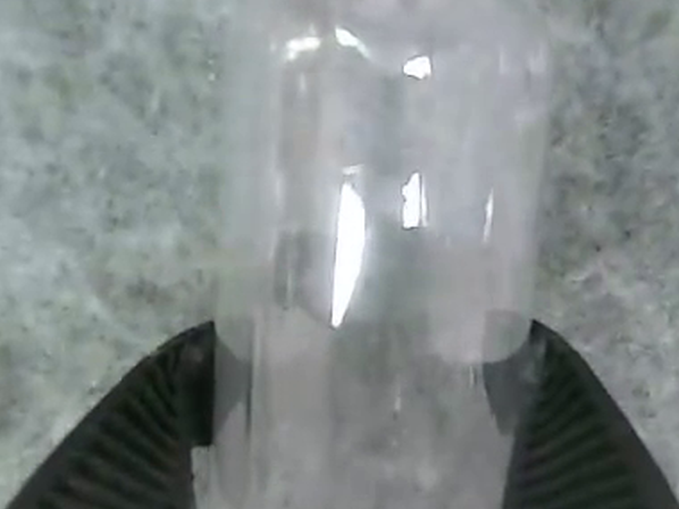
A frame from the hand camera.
The estimated depth of pixel column 276, row 338 from the camera is 117 mm.
Along the camera's viewing axis, pixel column 124, row 240 is 123 mm out.
Pixel column 95, row 302 sits 125 mm from the camera.
The distance between the lens and pixel column 560, row 86 is 121 mm.
In camera coordinates, pixel column 422, row 225 has a depth of 114 mm.
In this image, the depth of pixel column 601, row 265 is roughly 130 mm.
The camera depth at pixel column 669, row 102 is 124 mm.
